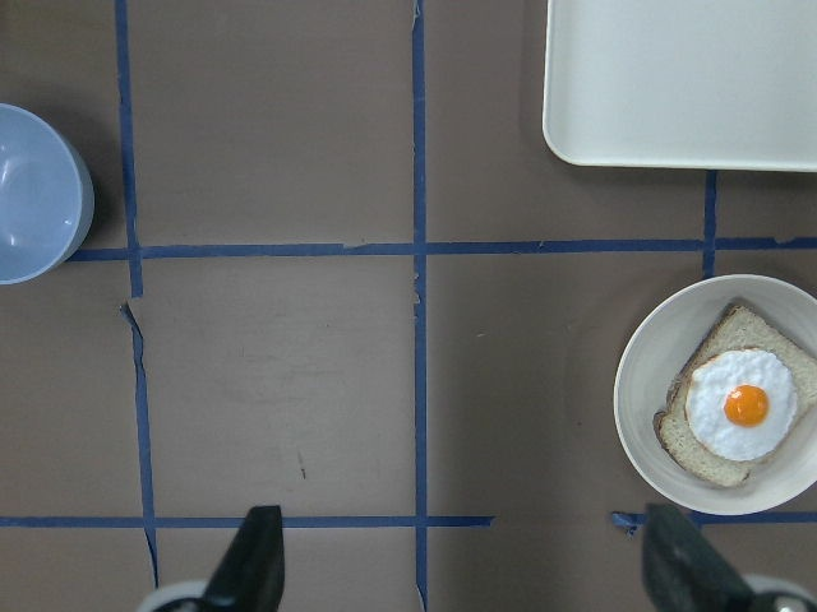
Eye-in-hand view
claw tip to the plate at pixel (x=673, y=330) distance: 15.4 in
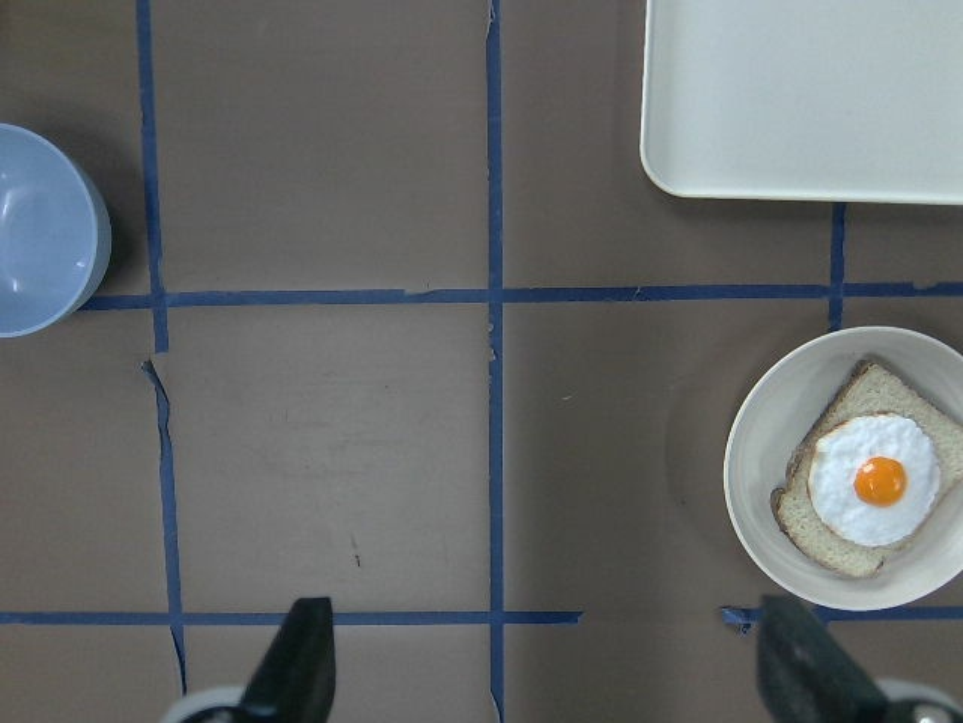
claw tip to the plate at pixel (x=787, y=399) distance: 15.3 in
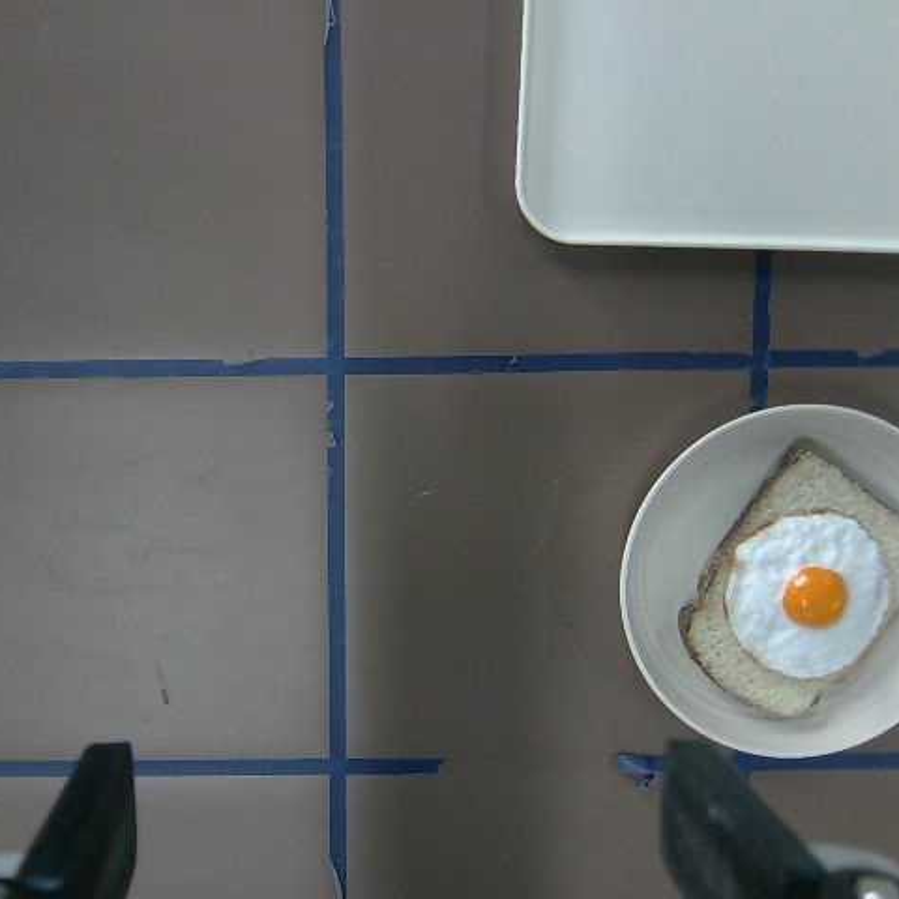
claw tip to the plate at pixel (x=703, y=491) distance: 15.4 in
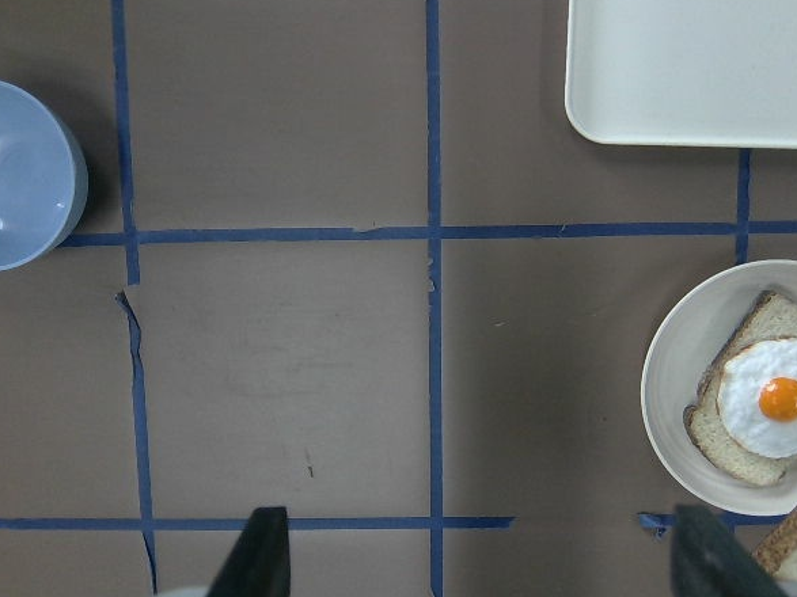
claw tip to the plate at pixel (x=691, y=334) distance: 15.2 in
